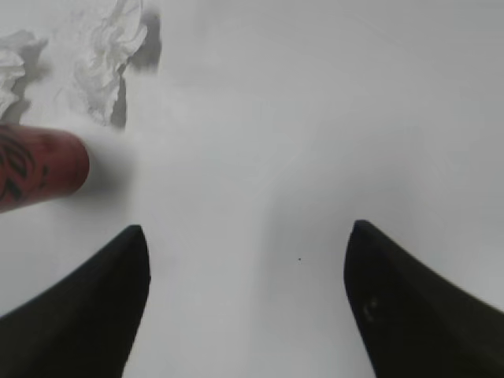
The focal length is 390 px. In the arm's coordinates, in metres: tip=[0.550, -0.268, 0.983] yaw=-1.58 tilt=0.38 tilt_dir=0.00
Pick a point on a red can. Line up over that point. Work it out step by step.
Red can: at (35, 168)
Going straight down, the gripper lands at: (245, 195)
Gap right in the image ≈ -0.121 m
Gap up in the image ≈ 0.025 m
Image right, in the arm's axes = (cos(yaw), sin(yaw)) = (cos(-1.58), sin(-1.58)) = (-0.009, -1.000)
Image up, in the arm's axes = (-sin(yaw), cos(yaw)) = (1.000, -0.009)
Move = gap right · image right + gap up · image up = -0.121 · (-0.009, -1.000) + 0.025 · (1.000, -0.009) = (0.026, 0.121) m
Goal = tip + move = (0.550, -0.268) + (0.026, 0.121) = (0.576, -0.147) m
Length of the move = √(0.026² + 0.121²) = 0.124 m
Lined up to begin with (within 0.02 m)? 0.124 ≥ 0.02, so no
